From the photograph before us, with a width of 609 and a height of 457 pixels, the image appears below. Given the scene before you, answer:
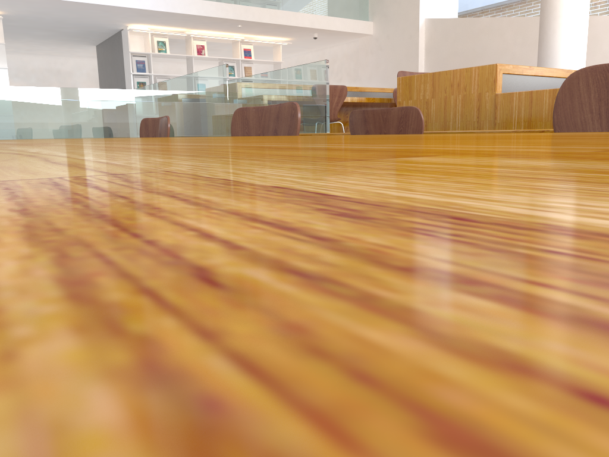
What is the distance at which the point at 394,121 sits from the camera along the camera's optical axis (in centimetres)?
183

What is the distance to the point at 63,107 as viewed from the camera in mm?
2687

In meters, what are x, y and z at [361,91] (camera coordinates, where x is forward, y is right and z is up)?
(5.91, 0.64, 1.54)

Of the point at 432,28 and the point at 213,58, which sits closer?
the point at 432,28

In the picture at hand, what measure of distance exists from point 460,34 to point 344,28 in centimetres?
208

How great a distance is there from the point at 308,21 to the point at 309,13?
22 cm

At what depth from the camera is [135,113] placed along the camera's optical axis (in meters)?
2.92

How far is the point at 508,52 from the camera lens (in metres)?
7.46

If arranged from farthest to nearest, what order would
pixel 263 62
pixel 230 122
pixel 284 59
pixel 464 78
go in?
pixel 284 59
pixel 263 62
pixel 230 122
pixel 464 78

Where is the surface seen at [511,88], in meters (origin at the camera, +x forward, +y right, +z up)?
(2.90, 1.14, 0.77)

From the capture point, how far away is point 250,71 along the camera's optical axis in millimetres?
9677

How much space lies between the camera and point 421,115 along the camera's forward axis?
1741 mm

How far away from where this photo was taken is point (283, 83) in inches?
165

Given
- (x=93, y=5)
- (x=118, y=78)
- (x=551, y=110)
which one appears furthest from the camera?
(x=118, y=78)

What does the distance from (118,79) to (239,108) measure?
8.39 metres

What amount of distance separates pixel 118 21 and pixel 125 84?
113 cm

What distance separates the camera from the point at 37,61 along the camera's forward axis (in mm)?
11334

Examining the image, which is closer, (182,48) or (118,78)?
(118,78)

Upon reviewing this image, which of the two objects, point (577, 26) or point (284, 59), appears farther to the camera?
point (284, 59)

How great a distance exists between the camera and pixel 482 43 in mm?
7791

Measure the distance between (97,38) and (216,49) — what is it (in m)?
2.39

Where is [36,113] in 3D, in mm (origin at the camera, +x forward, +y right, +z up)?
(2613, -1328, 570)

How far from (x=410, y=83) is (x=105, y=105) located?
1.82m
